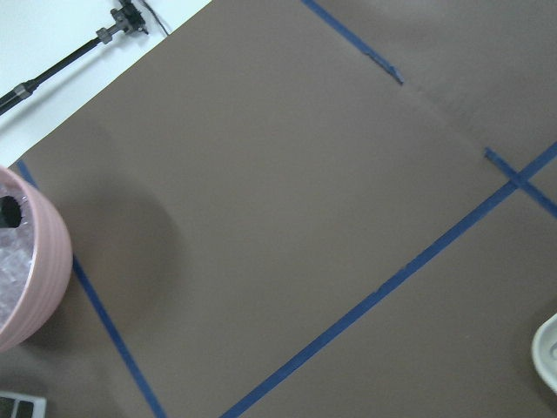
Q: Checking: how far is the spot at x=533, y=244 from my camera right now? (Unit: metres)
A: Approximately 0.354 m.
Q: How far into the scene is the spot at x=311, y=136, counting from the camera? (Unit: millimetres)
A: 430 mm.
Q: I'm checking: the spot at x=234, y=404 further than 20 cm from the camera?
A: yep
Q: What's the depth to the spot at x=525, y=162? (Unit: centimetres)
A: Looks like 37.4 cm.
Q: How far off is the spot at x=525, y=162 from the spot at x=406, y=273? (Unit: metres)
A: Best guess: 0.152 m.
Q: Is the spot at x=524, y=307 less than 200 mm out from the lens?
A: nope
